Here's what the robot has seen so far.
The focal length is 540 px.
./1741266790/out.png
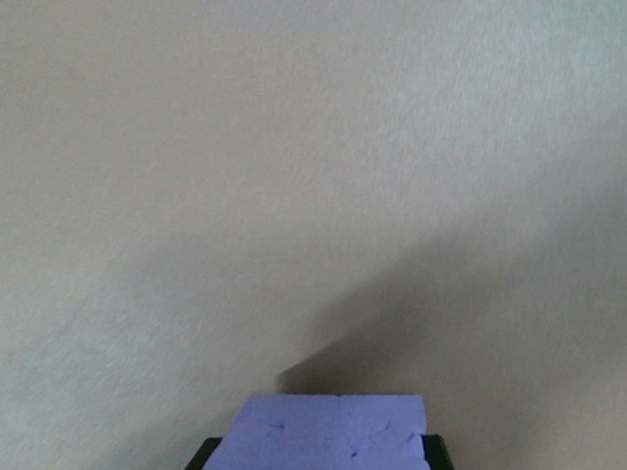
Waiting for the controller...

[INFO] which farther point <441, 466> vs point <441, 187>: point <441, 187>
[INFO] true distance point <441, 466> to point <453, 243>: 0.08 meters
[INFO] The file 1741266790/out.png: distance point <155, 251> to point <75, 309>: 0.04 meters
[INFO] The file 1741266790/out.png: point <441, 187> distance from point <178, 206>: 0.09 meters
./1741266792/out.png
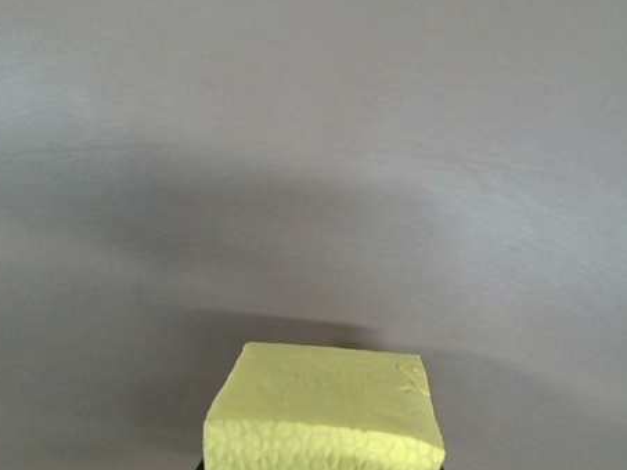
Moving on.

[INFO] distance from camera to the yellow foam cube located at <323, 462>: 0.12 meters
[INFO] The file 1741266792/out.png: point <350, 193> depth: 0.22 meters
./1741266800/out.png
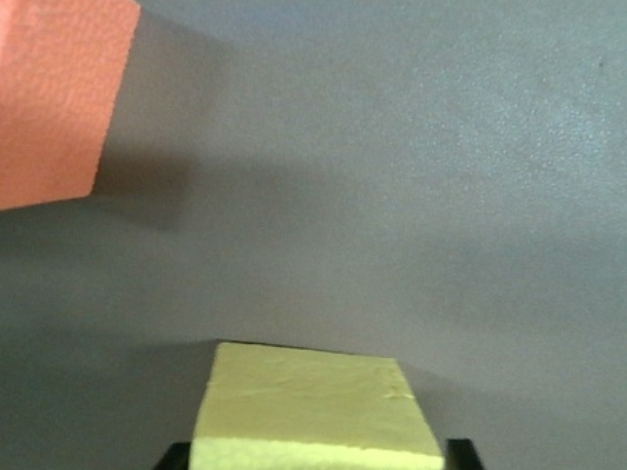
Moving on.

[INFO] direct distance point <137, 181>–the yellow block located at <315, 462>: 0.10 meters
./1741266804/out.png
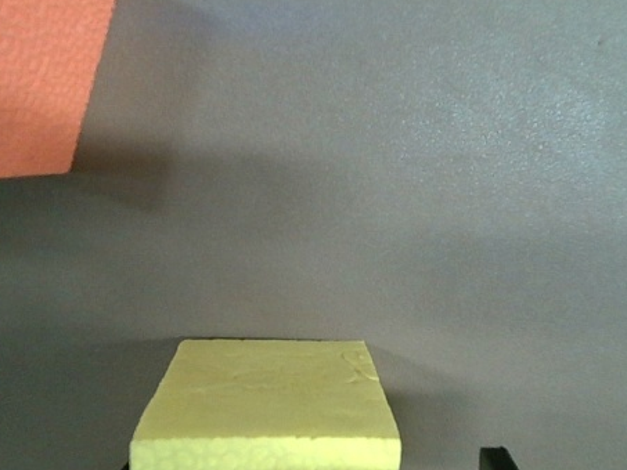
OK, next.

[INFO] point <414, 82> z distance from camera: 0.16 meters
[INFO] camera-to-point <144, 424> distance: 0.11 meters
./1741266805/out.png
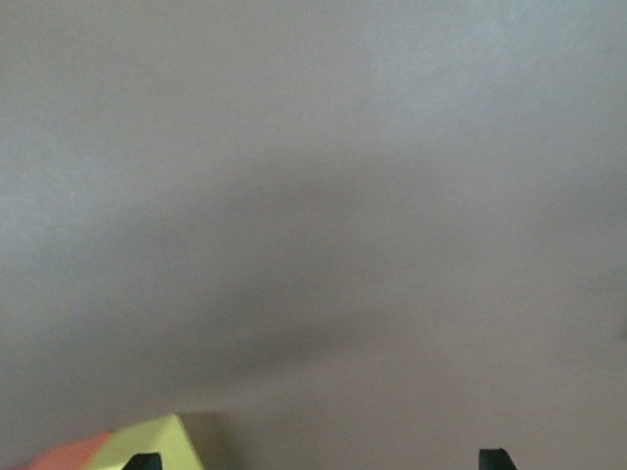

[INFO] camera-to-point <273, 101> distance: 0.37 meters
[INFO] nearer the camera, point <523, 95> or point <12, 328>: point <523, 95>
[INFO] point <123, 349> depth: 0.43 meters
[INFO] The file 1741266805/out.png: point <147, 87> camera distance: 0.38 meters
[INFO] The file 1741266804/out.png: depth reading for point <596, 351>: 0.17 meters
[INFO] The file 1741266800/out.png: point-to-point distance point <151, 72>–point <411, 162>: 0.08 meters
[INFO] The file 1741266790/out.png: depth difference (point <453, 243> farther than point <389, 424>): 0.03 meters
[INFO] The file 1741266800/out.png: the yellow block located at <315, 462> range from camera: 0.11 meters
